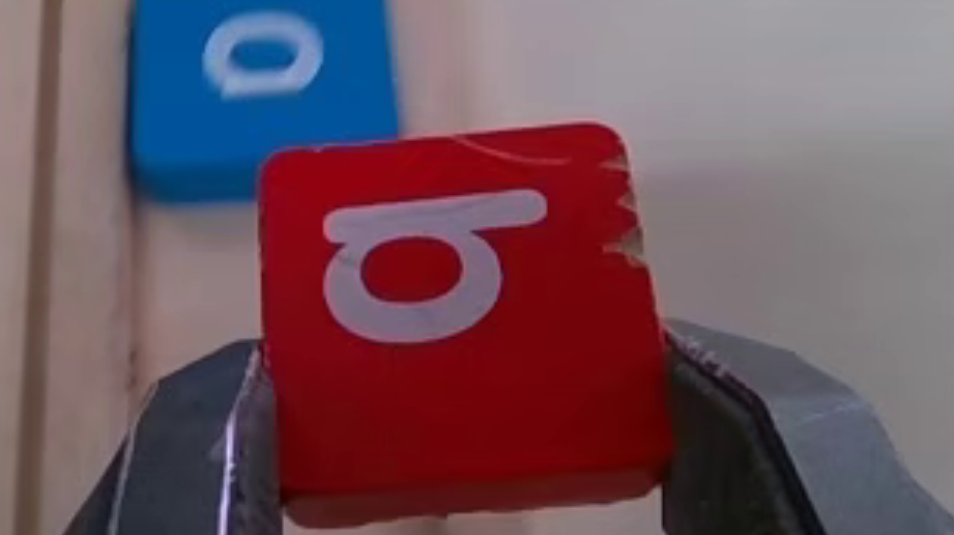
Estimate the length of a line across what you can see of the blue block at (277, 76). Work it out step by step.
Actual span ≈ 3.2 cm
Opposite edges: (132, 83), (392, 71)
Apparent span = √((392 − 132)² + (83 − 71)²) = 260 px
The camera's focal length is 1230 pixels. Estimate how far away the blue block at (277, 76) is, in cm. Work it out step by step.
Depth = focal length × actual span / apparent span = 1230 × 3.2 / 260 = 15.1 cm
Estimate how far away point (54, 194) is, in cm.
14.8
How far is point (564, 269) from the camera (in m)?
0.098
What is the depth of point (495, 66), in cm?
15.9
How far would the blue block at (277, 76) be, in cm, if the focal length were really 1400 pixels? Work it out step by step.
Depth = focal length × actual span / apparent span = 1400 × 3.2 / 260 = 17.2 cm
